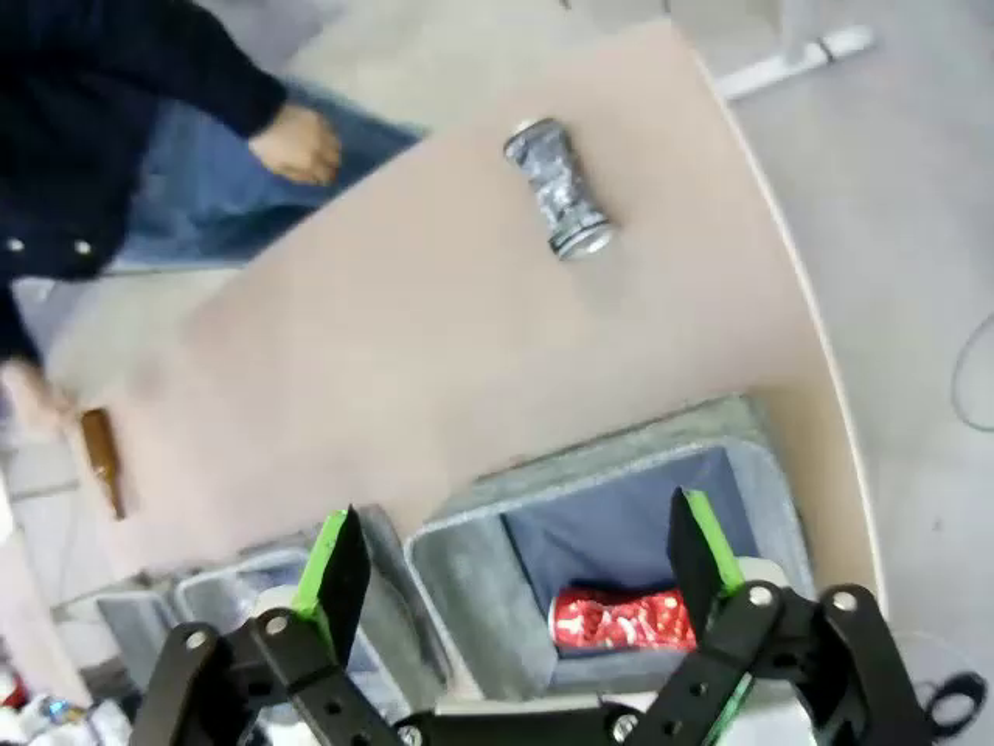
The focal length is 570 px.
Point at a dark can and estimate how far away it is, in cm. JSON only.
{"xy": [559, 190], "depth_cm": 40.5}
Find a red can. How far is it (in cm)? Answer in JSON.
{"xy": [625, 617], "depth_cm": 41.4}
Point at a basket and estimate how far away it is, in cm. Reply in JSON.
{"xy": [606, 474], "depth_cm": 34.8}
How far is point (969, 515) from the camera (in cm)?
95.3
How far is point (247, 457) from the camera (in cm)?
64.9
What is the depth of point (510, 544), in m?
0.490
